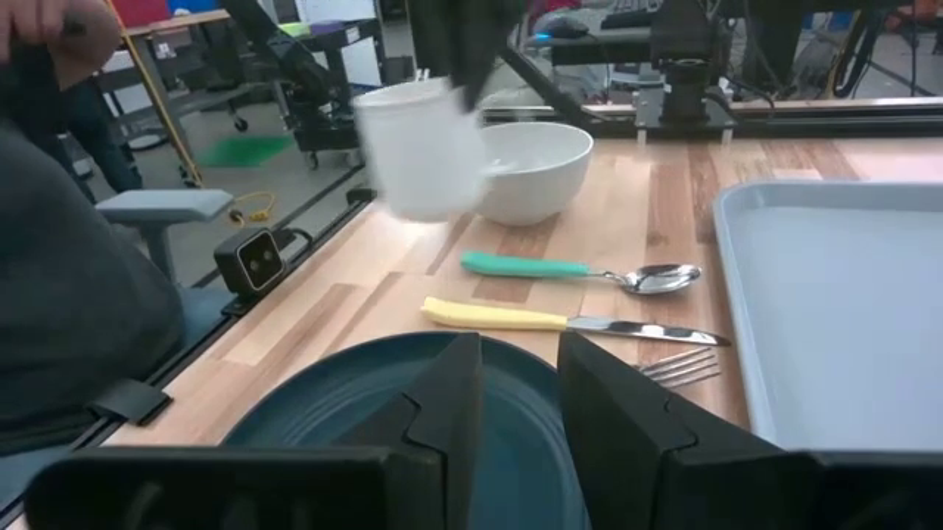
Operator: Where would you grab the tray at 830,243, its right or left side, to pull it in toward the middle of the image?
a. left b. right
Robot: a.
Operator: In the camera image, which way should you not move to go from the teal handle at 486,264 toward the spoon at 656,278, left or right?
a. right b. left
Robot: b.
Operator: Does the spoon at 656,278 sit sideways between the teal handle at 486,264 and the image's right edge?
a. yes b. no
Robot: a.
